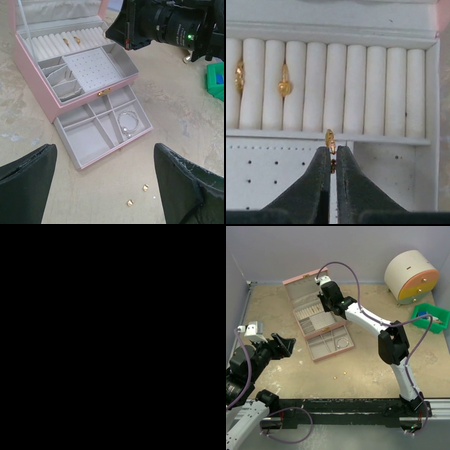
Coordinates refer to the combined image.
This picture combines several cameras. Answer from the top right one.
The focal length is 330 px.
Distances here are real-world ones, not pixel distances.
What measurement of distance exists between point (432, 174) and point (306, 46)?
11.3 centimetres

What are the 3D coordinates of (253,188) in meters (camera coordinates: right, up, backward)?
(-0.052, -0.047, -0.198)

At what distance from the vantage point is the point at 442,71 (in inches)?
11.24

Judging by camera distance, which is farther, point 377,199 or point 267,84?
point 267,84

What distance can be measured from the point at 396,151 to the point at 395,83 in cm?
5.2

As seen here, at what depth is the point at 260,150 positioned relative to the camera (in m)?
0.200

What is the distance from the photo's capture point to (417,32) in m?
0.204

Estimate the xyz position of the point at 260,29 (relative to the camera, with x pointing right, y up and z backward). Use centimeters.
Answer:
(-4.7, 5.0, -19.8)

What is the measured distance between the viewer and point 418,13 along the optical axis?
204mm

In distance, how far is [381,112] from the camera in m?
0.211

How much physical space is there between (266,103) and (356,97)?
0.058 m

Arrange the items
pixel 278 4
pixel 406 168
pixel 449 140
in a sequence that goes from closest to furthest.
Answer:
1. pixel 278 4
2. pixel 406 168
3. pixel 449 140

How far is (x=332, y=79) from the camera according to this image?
210mm

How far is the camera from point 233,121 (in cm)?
20.6

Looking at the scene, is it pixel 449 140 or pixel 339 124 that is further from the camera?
pixel 449 140

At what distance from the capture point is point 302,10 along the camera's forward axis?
0.201 m

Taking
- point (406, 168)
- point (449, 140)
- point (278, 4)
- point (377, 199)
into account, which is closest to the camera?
point (377, 199)

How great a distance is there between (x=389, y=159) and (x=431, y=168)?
0.135ft

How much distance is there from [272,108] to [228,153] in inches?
1.52

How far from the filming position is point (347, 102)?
0.690 ft

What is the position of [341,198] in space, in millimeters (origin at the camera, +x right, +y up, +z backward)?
(1, -23, -86)

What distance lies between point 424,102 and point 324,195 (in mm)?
139

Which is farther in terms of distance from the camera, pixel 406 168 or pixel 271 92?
pixel 406 168
